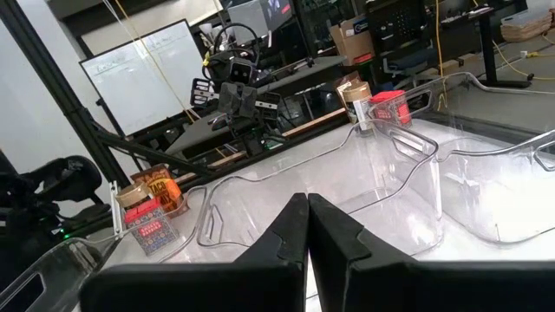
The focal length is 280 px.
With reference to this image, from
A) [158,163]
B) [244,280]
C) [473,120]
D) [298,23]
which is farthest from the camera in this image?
[298,23]

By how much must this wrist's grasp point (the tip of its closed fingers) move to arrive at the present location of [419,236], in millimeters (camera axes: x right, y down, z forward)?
(146, 71, 207)

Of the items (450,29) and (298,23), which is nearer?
(298,23)

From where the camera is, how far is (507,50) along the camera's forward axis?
3.569 m

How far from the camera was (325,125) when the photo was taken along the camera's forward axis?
0.830m

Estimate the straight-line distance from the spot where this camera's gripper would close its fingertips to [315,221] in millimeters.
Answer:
25

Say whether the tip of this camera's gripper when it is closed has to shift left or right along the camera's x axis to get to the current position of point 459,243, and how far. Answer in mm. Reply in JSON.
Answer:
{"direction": "right", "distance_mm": 174}

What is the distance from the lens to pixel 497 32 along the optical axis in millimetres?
3140

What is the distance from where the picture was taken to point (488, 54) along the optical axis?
2.973 metres

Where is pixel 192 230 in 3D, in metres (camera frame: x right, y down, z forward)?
(-0.167, 0.141, 0.532)

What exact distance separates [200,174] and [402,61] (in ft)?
7.877

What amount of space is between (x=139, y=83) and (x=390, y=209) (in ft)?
6.450

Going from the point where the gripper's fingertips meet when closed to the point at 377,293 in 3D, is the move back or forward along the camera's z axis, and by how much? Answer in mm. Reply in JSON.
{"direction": "back", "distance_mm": 63}

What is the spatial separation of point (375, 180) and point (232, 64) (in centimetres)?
35.5

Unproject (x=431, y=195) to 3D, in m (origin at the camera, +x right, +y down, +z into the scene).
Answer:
(0.197, 0.051, 0.366)

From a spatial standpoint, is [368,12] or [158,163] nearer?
[158,163]

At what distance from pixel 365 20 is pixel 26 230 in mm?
2630

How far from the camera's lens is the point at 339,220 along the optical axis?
8.0 cm

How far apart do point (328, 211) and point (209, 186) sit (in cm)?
67.9

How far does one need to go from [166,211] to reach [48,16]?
7.645 ft

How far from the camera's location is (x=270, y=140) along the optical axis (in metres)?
0.791

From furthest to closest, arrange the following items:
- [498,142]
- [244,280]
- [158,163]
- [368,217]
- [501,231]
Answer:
[158,163] > [498,142] > [368,217] > [501,231] > [244,280]

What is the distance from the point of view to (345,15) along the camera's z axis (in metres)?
2.703

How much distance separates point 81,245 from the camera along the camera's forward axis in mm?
585

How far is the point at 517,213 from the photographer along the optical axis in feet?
0.965

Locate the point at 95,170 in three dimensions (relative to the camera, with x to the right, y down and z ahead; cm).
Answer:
(-49.0, 3.6, 74.2)
